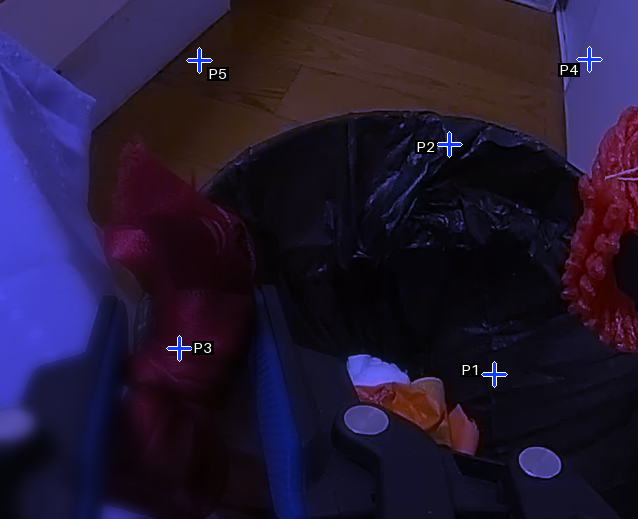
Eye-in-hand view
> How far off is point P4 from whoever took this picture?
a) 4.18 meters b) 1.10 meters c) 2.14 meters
b)
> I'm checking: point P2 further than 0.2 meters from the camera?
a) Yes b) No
a)
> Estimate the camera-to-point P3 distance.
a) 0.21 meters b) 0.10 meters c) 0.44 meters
b)
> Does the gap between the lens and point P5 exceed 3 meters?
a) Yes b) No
b)
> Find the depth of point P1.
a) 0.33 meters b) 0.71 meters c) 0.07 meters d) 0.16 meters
a)
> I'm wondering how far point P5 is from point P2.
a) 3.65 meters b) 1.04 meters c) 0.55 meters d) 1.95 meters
b)
